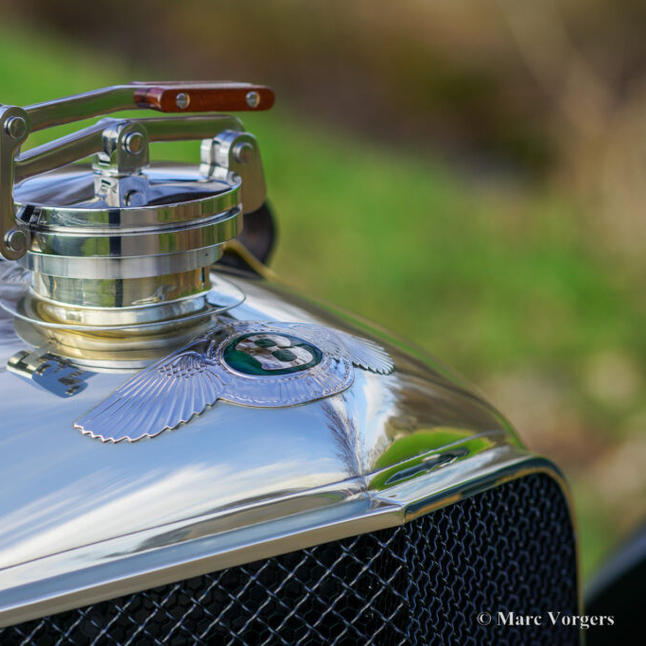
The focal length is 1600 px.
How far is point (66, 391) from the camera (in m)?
0.739
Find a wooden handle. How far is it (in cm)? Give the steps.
Pixel: (202, 96)
Opposite edges: (134, 95), (275, 97)
Size in pixels = √((275 - 134)² + (97 - 95)²) = 141 px
True size ≈ 6.8 cm
Distance = focal length × true size / size in pixels = 1600 × 6.8 / 141 = 77.2 cm
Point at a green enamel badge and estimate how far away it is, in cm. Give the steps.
Pixel: (270, 355)
Opposite edges: (223, 354), (322, 355)
Size in pixels = √((322 - 223)² + (355 - 354)²) = 99 px
True size ≈ 4.7 cm
Distance = focal length × true size / size in pixels = 1600 × 4.7 / 99 = 76.0 cm
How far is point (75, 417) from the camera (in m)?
0.727
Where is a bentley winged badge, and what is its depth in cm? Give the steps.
Pixel: (235, 376)
Opposite edges: (75, 423), (374, 341)
Size in pixels = √((374 - 75)² + (423 - 341)²) = 310 px
True size ≈ 14.5 cm
Distance = focal length × true size / size in pixels = 1600 × 14.5 / 310 = 74.8 cm
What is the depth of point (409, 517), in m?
0.725
